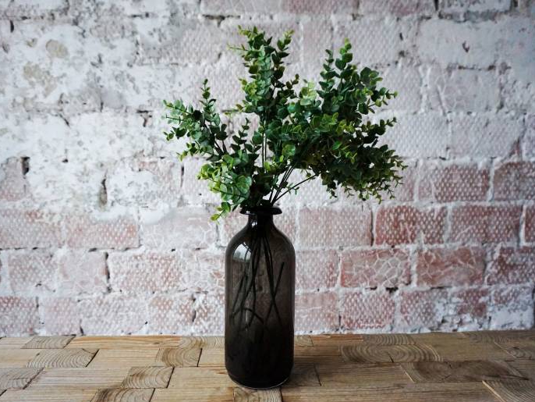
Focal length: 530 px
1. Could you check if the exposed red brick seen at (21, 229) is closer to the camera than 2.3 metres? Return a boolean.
True
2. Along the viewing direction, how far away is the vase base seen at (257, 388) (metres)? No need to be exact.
That's 0.94 metres.
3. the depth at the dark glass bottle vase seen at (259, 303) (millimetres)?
Somewhere near 932 millimetres.
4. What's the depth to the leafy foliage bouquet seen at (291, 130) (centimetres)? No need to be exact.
It's about 85 centimetres away.
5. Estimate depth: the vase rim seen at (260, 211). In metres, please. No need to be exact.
About 0.91 metres from the camera.
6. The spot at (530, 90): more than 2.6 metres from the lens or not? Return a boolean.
False
